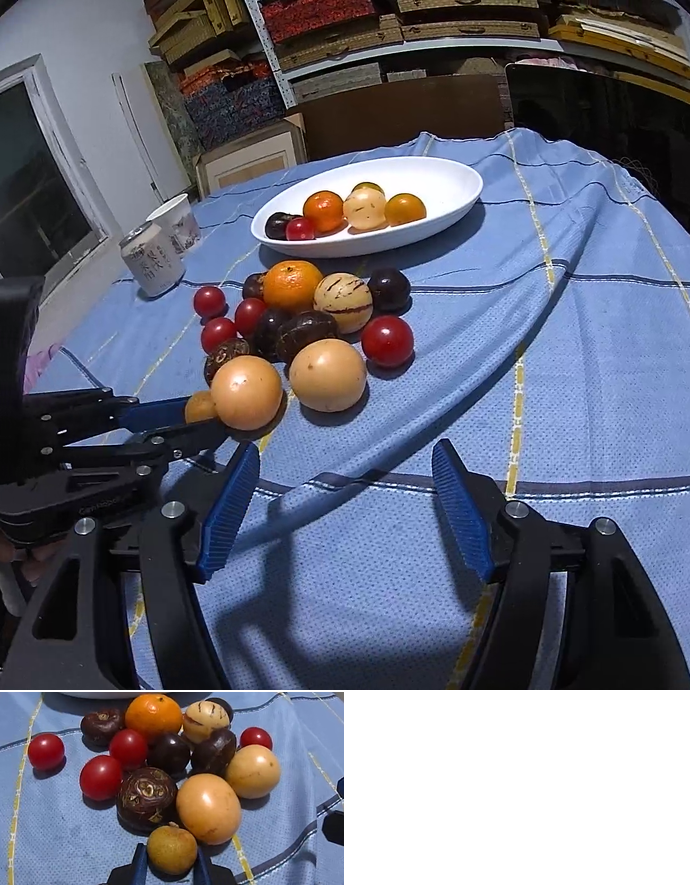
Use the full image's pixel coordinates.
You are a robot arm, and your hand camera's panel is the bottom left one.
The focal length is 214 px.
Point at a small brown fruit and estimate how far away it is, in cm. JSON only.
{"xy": [171, 849], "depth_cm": 10.8}
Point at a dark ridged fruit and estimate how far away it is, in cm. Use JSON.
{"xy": [146, 798], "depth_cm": 12.6}
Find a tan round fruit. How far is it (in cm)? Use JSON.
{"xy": [208, 808], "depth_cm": 11.2}
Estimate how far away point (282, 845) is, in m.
0.14
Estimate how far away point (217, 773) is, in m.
0.14
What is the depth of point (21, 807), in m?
0.14
